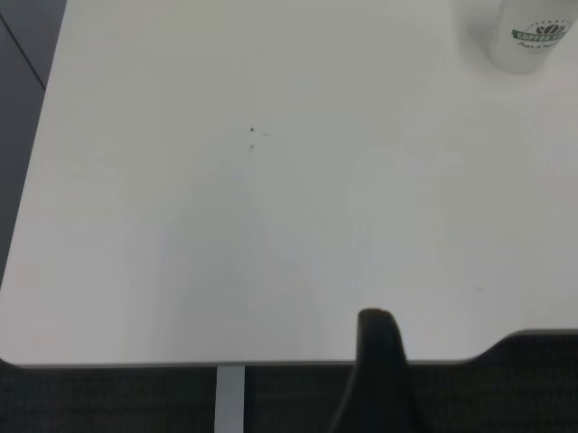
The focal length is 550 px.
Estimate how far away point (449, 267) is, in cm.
49.7
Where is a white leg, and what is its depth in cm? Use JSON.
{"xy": [229, 399], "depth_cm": 122.7}
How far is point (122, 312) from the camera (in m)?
0.48
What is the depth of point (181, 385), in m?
1.26
